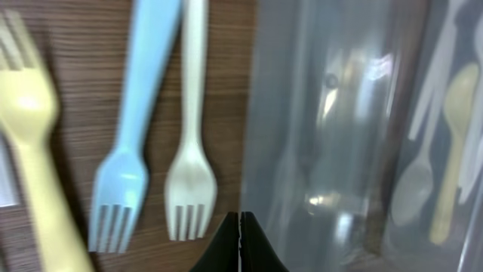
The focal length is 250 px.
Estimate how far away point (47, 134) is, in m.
0.125
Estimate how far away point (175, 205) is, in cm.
14.6
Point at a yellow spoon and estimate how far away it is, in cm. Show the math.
Location: (458, 102)
Edge pixels: (434, 243), (465, 66)
Size in the image = √((465 − 434)² + (243 − 66)²) = 180 px
Physical size ≈ 16.9 cm
Depth = focal length × physical size / size in the image = 250 × 16.9 / 180 = 23.5 cm
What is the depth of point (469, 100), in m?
0.219
